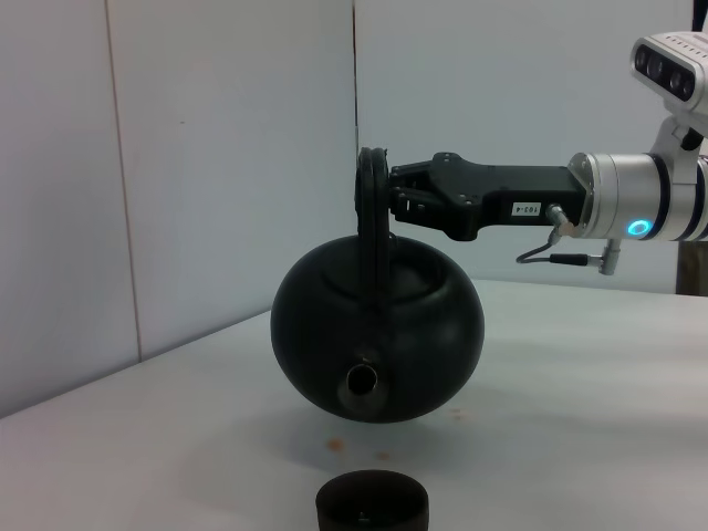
### What distance is the point at 300,23 from the camera at?
79.2 cm

### In this picture, how far from the camera is the point at 207,297?
69.3 cm

### Depth comparison between the point at 694,136 and the point at 97,371: which is farther?
the point at 97,371

### Estimate the distance that separates the point at 311,351 and the point at 663,313.
47.4 cm

